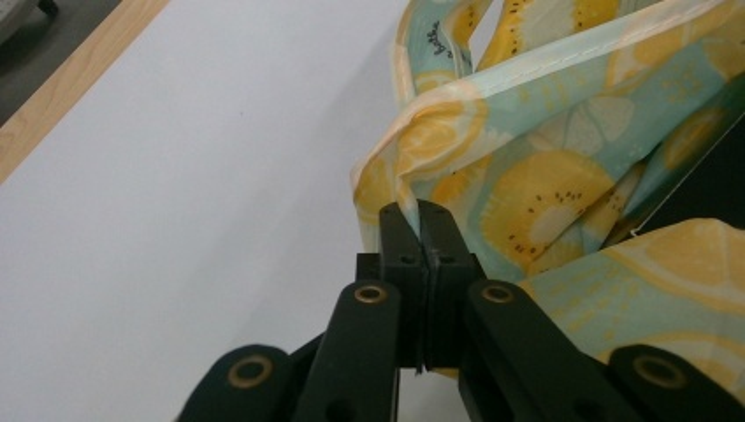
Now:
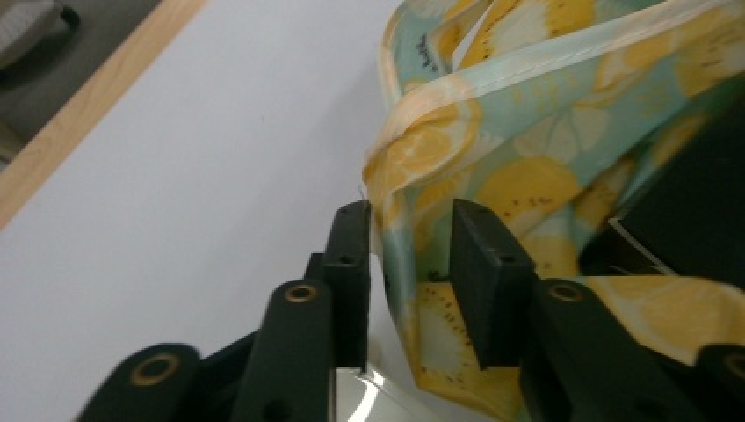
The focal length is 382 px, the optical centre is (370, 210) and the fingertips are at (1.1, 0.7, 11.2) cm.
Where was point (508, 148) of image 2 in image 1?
[522, 143]
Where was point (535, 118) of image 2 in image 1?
[545, 116]
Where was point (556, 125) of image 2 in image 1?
[572, 117]
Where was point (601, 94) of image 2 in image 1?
[617, 88]
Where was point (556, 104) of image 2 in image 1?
[566, 102]
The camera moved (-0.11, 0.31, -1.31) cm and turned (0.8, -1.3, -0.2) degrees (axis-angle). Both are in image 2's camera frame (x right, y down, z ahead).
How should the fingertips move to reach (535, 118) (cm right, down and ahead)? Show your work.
In image 1: (545, 116)
Lens distortion: small
Without the rotation = (545, 116) rotated by (-0.8, 1.3, 0.2) degrees = (555, 121)
Disparity in x = 555 - 535 = 20 px
Pixels from centre = 555 - 370 = 185 px
Depth = (focal length * move right - pixels from centre * move ahead) / disparity = (382 * (-0.11) - 185 * (-1.31)) / 20 = (-42.02 - (-242.35)) / 20 = 200.33 / 20 = 10.0 cm
Right of the camera = (x - centre x) * depth / focal length = (535 - 370) * 10.0 / 382 = 4.3 cm
Down from the camera = (y - centre y) * depth / focal length = (118 - 210) * 10.0 / 382 = -2.4 cm
Offset = (right, down, depth) - fingertips = (4.3, -2.4, 10.0) - (1.1, 0.7, 11.2) = (3.2, -3.1, -1.2) cm
Between the fingers? no
